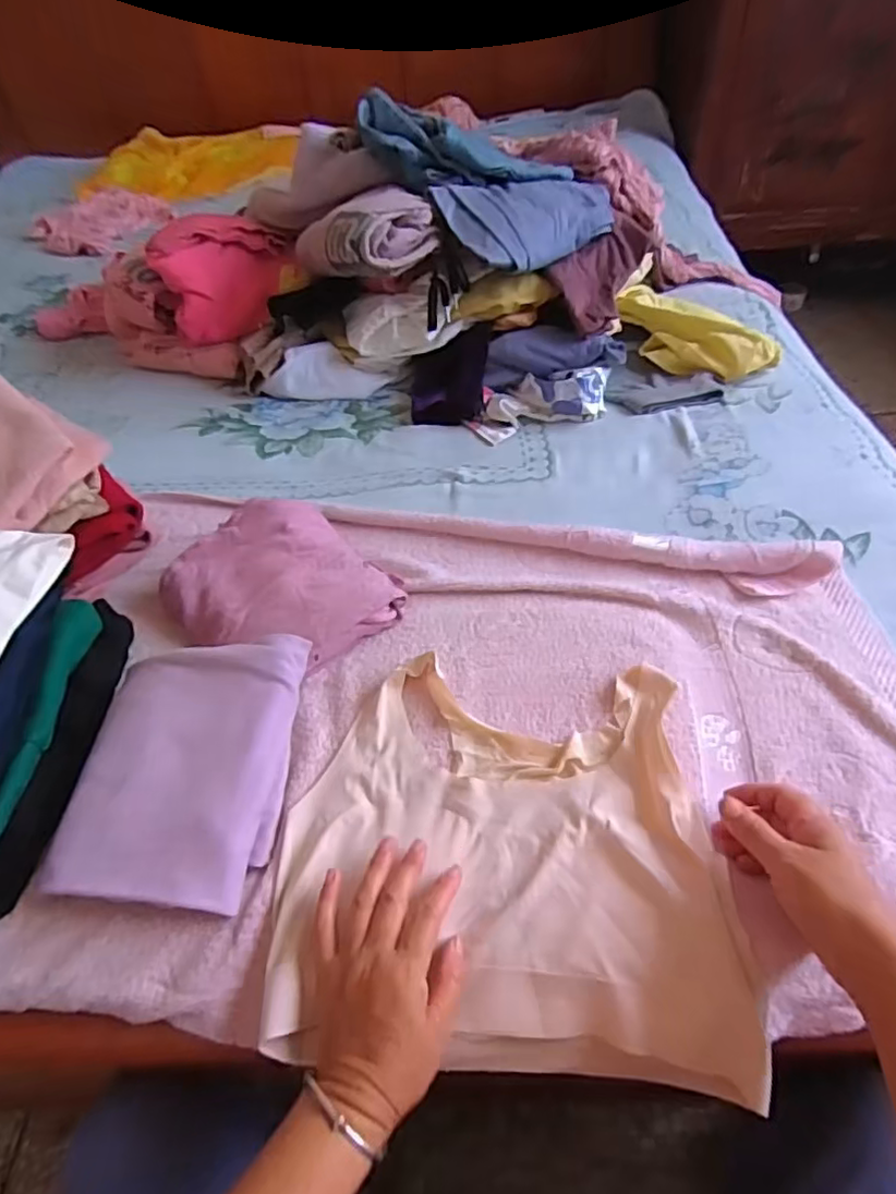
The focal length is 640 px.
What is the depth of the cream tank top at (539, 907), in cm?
47.7
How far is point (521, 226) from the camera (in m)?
0.88
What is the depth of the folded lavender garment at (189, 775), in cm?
51.3
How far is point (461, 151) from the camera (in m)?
0.89
